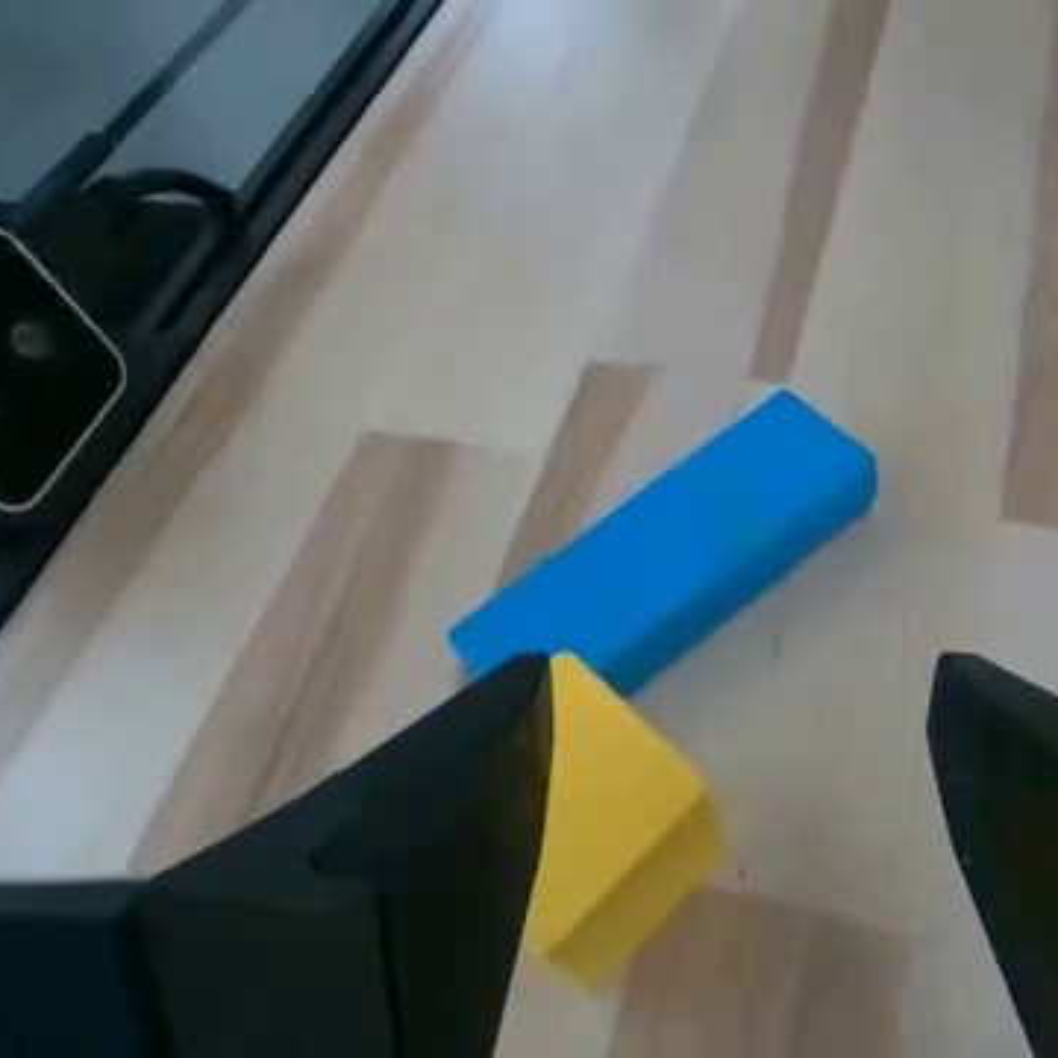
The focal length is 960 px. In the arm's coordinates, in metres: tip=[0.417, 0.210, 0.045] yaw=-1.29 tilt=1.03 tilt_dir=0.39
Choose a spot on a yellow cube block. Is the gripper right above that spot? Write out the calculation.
Yellow cube block: at (633, 821)
Spot straight below the gripper: (777, 842)
Gap right in the image ~ -0.017 m
Gap up in the image ~ -0.007 m (measured parallel to the ground, though from here the point appears above the landing spot)
Image right, in the arm's axes = (cos(yaw), sin(yaw)) = (cos(-1.29), sin(-1.29)) = (0.277, -0.961)
Image up, in the arm's axes = (-sin(yaw), cos(yaw)) = (0.961, 0.277)
Move = gap right * image right + gap up * image up = -0.017 * (0.277, -0.961) + (-0.007) * (0.961, 0.277) = (-0.011, 0.014) m
Goal = tip + move = (0.417, 0.210) + (-0.011, 0.014) = (0.406, 0.224) m
Distance to move = sqrt((-0.011)**2 + 0.014**2) = 0.018 m
Lined up (within 0.02 m)? 0.018 < 0.02, so yes
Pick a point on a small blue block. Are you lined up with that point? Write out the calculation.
Small blue block: at (706, 539)
Spot straight below the gripper: (777, 842)
Gap right in the image ~ -0.007 m
Gap up in the image ~ 0.045 m
Image right, in the arm's axes = (cos(yaw), sin(yaw)) = (cos(-1.29), sin(-1.29)) = (0.277, -0.961)
Image up, in the arm's axes = (-sin(yaw), cos(yaw)) = (0.961, 0.277)
Move = gap right * image right + gap up * image up = -0.007 * (0.277, -0.961) + 0.045 * (0.961, 0.277) = (0.041, 0.019) m
Goal = tip + move = (0.417, 0.210) + (0.041, 0.019) = (0.458, 0.229) m
Distance to move = sqrt(0.041**2 + 0.019**2) = 0.045 m
Lined up (within 0.02 m)? 0.045 >= 0.02, so no
